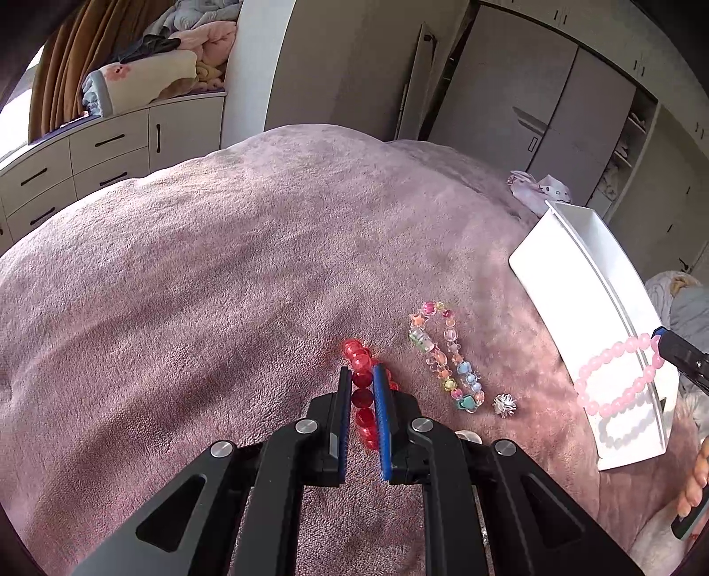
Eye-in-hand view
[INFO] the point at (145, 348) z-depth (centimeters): 12
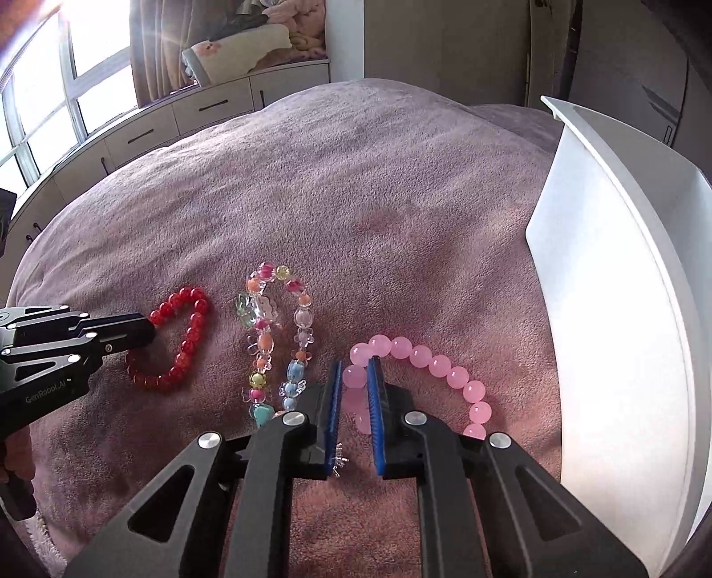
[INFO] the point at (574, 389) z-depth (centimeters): 10
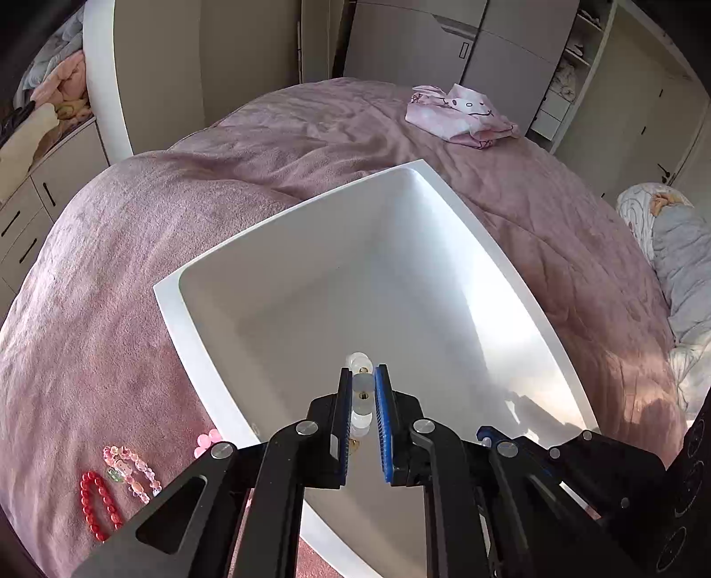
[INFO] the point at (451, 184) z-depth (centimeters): 44
